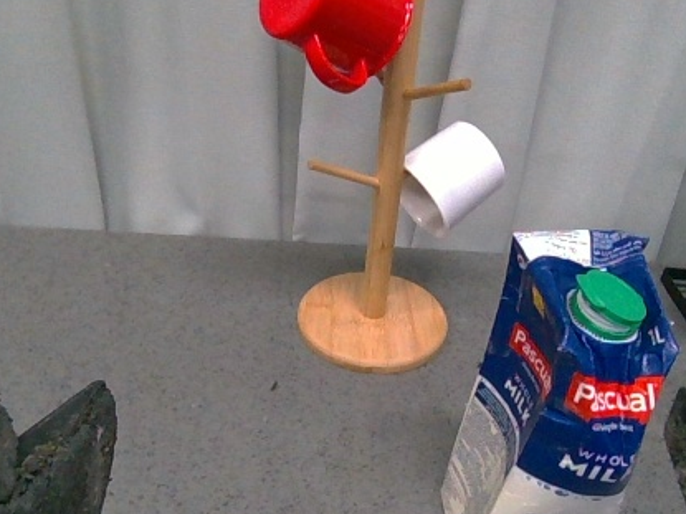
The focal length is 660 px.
1. What's the z-distance of the surface at x=614, y=448 from the camera? Give it in centimeters. Just the number.
28.5
2. From the viewpoint of this shot, is the surface at x=189, y=248 under 100 cm away? Yes or no?
Yes
3. Please tell me the depth of the surface at x=10, y=278 as seen from the camera. Give it in centimeters. Just the number.
60.2
4. please estimate depth for the surface at x=564, y=52
Give it in centimeters. Just the number.
61.4
5. From where this photo was taken, how far away is the surface at x=32, y=271? Give it in centimeters. Just the number.
61.5
6. Report the depth value at the surface at x=280, y=210. Give it in centimeters. Just the number.
69.1
